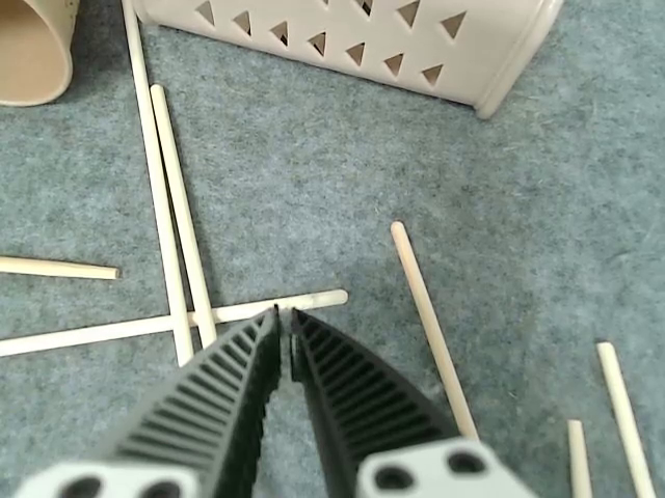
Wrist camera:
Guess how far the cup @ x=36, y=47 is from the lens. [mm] 202 mm
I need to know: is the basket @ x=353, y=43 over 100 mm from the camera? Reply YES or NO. YES
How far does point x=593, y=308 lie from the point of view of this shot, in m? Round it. 0.19 m
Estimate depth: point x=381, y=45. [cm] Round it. 19 cm
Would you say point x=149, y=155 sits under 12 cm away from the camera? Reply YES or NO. NO
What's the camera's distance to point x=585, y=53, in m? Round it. 0.22 m
